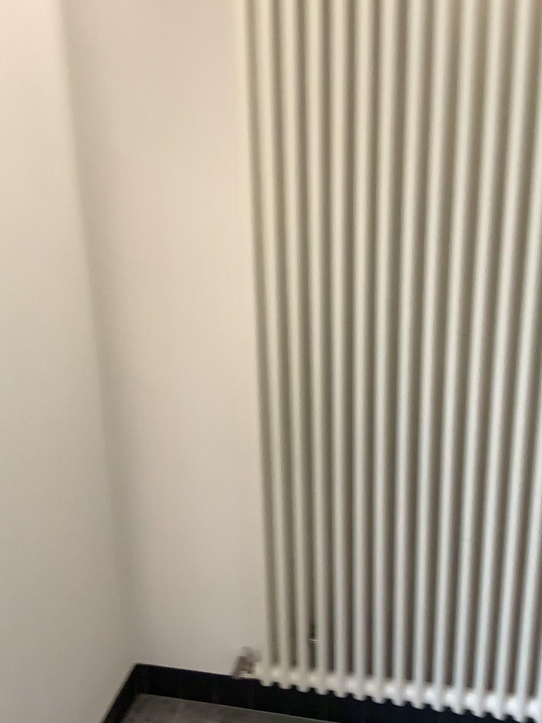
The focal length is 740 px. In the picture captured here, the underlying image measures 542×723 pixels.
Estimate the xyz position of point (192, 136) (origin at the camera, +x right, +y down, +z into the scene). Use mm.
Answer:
(-165, -477, 1565)

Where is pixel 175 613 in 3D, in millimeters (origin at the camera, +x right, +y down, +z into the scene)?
(-251, 663, 1967)

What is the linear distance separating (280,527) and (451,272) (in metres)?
0.71

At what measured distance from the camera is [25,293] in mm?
1382

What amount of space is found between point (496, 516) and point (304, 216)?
0.76 metres

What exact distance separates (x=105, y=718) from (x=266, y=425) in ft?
2.83

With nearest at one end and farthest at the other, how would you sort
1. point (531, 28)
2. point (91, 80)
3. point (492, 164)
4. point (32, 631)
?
point (531, 28) < point (492, 164) < point (32, 631) < point (91, 80)

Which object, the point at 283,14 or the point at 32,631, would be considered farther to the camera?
the point at 32,631

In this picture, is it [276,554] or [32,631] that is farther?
[276,554]

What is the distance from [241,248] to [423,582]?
858mm

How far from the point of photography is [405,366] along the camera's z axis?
1.56 m

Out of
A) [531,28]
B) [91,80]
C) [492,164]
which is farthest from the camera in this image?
[91,80]

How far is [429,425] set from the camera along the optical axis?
158 centimetres

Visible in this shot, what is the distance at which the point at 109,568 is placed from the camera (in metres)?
1.82

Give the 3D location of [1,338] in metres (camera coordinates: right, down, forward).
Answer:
(-0.48, -0.04, 1.31)

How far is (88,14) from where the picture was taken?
154 cm

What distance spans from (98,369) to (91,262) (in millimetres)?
252

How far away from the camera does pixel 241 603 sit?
1.91m

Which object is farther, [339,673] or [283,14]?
[339,673]

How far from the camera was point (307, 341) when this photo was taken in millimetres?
1580

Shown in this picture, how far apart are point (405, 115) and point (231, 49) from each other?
39 cm

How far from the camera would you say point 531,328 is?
1461mm

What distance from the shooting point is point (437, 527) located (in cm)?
165
